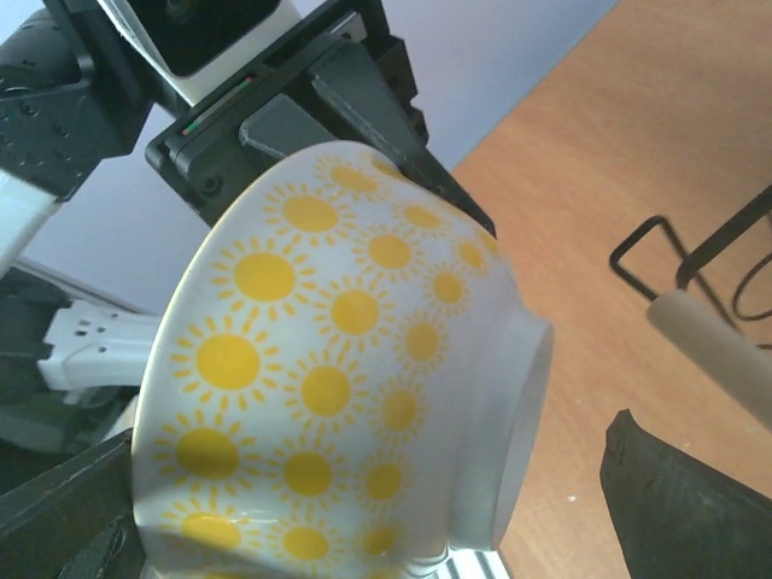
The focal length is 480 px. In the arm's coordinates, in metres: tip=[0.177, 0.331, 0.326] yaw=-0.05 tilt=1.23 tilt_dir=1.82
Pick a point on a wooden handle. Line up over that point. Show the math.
Wooden handle: at (730, 358)
Spot straight below the gripper: (385, 454)
Offset right in the image ≈ 0.061 m
Offset up in the image ≈ 0.051 m
Image right, in the arm's axes = (cos(yaw), sin(yaw)) = (cos(-0.05), sin(-0.05)) = (0.999, -0.050)
Image up, in the arm's axes = (-sin(yaw), cos(yaw)) = (0.050, 0.999)
Move = offset right × image right + offset up × image up = 0.061 × (0.999, -0.050) + 0.051 × (0.050, 0.999) = (0.063, 0.048) m
Target = tip + move = (0.177, 0.331) + (0.063, 0.048) = (0.240, 0.379) m
Length of the move = √(0.063² + 0.048²) = 0.079 m
Lined up before the move (within 0.02 m)? 0.079 ≥ 0.02, so no
